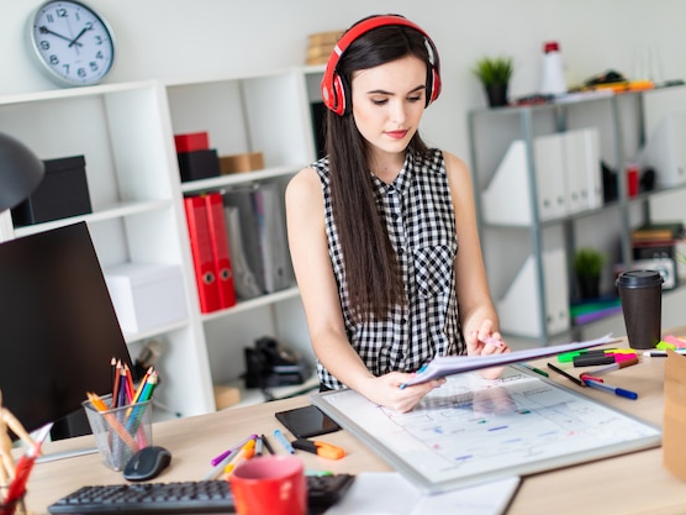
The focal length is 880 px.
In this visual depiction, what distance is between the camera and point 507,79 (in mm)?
3813

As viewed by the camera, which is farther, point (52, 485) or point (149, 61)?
point (149, 61)

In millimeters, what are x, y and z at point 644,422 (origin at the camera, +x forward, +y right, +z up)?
(1350, 458, -251)

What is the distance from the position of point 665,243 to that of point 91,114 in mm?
2748

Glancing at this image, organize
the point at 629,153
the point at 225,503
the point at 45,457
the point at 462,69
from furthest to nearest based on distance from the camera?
1. the point at 629,153
2. the point at 462,69
3. the point at 45,457
4. the point at 225,503

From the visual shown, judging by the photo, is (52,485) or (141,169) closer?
(52,485)

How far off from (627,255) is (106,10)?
2635mm

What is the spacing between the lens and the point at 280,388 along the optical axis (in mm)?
3194

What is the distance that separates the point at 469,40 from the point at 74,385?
9.46 feet

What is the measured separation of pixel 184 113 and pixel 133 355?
2.90 feet

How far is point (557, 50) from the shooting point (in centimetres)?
404

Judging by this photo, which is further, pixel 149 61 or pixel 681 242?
pixel 681 242

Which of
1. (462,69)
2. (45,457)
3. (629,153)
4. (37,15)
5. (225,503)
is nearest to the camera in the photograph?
(225,503)

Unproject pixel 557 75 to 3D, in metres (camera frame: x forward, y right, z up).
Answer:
(4.02, 0.97, 0.82)

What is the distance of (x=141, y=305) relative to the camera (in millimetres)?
2765

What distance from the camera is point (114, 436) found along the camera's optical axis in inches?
55.6

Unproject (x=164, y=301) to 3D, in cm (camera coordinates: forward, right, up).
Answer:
(283, -57, -14)

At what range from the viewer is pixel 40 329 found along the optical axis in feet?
4.79

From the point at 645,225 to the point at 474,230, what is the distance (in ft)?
9.26

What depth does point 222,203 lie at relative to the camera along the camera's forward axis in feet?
10.0

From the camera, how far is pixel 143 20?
303cm

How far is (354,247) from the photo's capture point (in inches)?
74.1

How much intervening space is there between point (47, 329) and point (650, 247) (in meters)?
3.46
